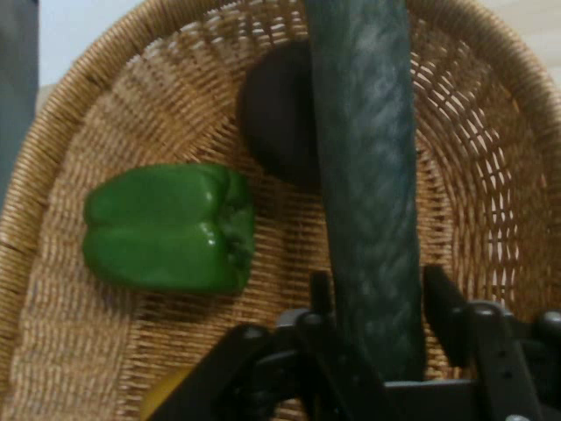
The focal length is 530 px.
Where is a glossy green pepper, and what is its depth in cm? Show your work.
Location: (172, 228)
Edge pixels: (167, 291), (170, 164)
Apparent span = sqrt((170 - 167)^2 + (291 - 164)^2) = 127 px
Actual span: about 6.1 cm
Distance from the camera = focal length * actual span / apparent span = 530 * 6.1 / 127 = 25.5 cm
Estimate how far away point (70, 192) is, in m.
0.290
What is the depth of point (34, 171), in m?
0.278
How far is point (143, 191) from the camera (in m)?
0.261
